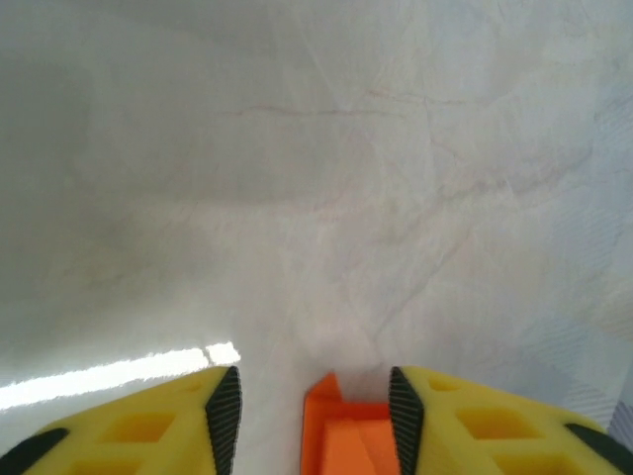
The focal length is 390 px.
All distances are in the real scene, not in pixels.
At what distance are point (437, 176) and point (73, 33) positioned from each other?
0.136 meters

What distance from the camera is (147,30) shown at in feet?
0.298

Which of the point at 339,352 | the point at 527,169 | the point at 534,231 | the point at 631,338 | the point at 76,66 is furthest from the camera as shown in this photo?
the point at 631,338

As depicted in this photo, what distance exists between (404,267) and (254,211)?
79mm

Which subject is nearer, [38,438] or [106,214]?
[38,438]

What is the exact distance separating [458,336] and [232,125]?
0.171 m

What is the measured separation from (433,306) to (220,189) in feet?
0.417

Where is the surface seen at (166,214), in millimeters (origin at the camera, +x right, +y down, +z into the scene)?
(-39, -7, 105)

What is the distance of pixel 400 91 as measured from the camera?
0.141 metres

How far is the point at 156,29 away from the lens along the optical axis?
9.2 centimetres

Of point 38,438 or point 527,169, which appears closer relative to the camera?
point 38,438

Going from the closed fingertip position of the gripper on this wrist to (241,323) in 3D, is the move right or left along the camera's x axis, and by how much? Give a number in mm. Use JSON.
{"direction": "left", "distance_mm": 24}

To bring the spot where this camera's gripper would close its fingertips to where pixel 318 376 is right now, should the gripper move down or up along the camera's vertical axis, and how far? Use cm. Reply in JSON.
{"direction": "down", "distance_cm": 2.1}

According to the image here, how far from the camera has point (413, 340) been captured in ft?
0.623

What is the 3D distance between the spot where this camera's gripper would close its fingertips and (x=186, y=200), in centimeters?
5.9

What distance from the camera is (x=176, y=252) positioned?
110 mm

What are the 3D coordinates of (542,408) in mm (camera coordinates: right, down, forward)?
(41, 30, 68)

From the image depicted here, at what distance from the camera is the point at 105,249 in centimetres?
9.9

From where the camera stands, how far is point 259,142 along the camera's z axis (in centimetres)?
11.5

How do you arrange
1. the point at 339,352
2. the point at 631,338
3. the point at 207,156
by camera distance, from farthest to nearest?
1. the point at 631,338
2. the point at 339,352
3. the point at 207,156

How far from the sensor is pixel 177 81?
9.8 cm

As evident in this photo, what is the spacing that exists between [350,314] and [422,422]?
3.53 inches

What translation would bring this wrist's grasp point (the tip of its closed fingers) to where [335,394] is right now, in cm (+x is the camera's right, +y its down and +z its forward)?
(1.0, 3.1, 7.3)

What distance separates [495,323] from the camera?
0.235 meters

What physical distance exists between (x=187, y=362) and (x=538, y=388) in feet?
0.998

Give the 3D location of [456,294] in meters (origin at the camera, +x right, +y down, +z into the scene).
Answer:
(0.075, 0.029, 0.201)

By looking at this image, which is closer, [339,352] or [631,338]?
[339,352]
